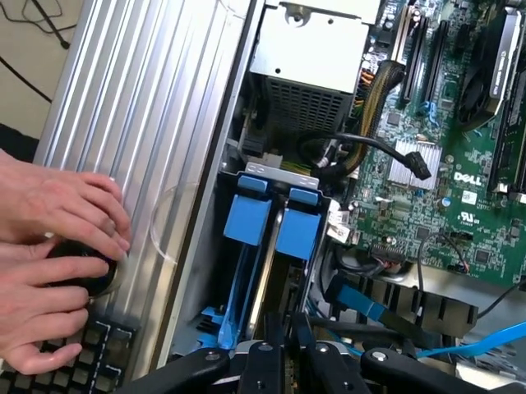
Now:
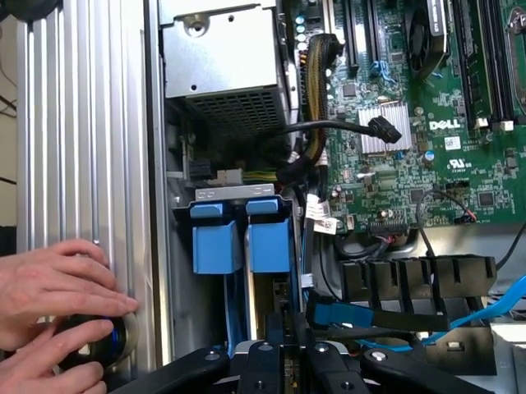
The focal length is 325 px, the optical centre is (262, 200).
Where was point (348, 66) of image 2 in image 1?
[400, 97]
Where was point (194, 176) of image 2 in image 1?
[245, 149]
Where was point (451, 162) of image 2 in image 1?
[462, 214]
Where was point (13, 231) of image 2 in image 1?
[34, 143]
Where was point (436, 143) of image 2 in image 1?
[454, 192]
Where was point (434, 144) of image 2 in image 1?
[453, 193]
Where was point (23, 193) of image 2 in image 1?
[55, 113]
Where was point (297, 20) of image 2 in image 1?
[371, 39]
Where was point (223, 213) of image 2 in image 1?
[265, 191]
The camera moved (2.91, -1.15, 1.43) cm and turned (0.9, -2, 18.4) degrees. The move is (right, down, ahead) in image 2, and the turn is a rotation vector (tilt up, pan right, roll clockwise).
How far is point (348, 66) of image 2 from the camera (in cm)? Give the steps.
Match in image 1: (400, 97)
Lens distortion: small
Without the rotation = (400, 97) rotated by (-0.9, 2, -18.4) degrees = (373, 61)
Disparity in x = 373 - 348 = 25 px
Pixels from centre = 373 - 262 = 111 px
Depth = (focal length × move right - pixels from centre × move ahead) / disparity = (325 × 2.91 - 111 × 1.43) / 25 = (945.75 - 158.73) / 25 = 787.02 / 25 = 31.5 cm
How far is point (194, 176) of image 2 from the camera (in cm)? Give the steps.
Match in image 1: (245, 149)
Lens distortion: small
Without the rotation = (245, 149) rotated by (-0.9, 2, -18.4) degrees = (242, 160)
Disparity in x = 242 - 194 = 48 px
Pixels from centre = 242 - 262 = -20 px
Depth = (focal length × move right - pixels from centre × move ahead) / disparity = (325 × 2.91 - (-20) × 1.43) / 48 = (945.75 - (-28.6)) / 48 = 974.35 / 48 = 20.3 cm
